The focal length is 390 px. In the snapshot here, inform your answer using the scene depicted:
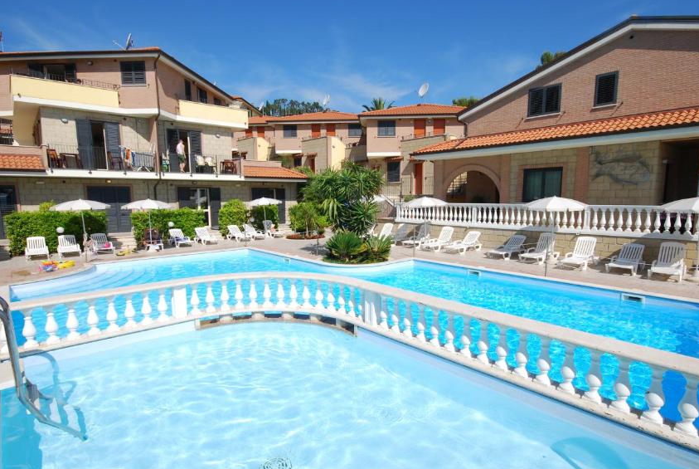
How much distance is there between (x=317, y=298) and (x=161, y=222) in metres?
16.8

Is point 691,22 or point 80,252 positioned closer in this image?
point 691,22

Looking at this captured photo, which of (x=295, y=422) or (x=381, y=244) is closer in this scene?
(x=295, y=422)

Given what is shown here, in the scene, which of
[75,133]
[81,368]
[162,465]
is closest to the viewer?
[162,465]

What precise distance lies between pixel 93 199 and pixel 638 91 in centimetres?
2833

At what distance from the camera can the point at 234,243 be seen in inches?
894

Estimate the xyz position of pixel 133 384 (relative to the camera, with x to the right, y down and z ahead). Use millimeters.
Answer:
(-3324, 2323, 6015)

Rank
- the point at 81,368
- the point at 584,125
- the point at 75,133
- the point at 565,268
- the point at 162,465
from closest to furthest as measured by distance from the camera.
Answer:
1. the point at 162,465
2. the point at 81,368
3. the point at 565,268
4. the point at 584,125
5. the point at 75,133

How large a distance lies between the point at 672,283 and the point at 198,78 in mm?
29344

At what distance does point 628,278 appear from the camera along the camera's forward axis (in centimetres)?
1241

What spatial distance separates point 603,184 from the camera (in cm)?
1678

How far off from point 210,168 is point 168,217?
6087 millimetres

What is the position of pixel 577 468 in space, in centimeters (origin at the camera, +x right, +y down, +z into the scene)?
(236, 242, 390)

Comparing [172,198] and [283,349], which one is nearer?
[283,349]

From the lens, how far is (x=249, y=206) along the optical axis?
26889 millimetres

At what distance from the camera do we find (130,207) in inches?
758

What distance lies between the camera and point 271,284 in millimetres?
8966

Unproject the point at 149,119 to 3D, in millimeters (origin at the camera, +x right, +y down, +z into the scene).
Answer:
(-12469, -7104, 25039)

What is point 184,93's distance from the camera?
2792 centimetres

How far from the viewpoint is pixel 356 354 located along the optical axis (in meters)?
6.99

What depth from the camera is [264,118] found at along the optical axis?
44.4 metres

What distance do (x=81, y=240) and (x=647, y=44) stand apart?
92.3 feet

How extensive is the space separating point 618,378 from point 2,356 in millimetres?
7853
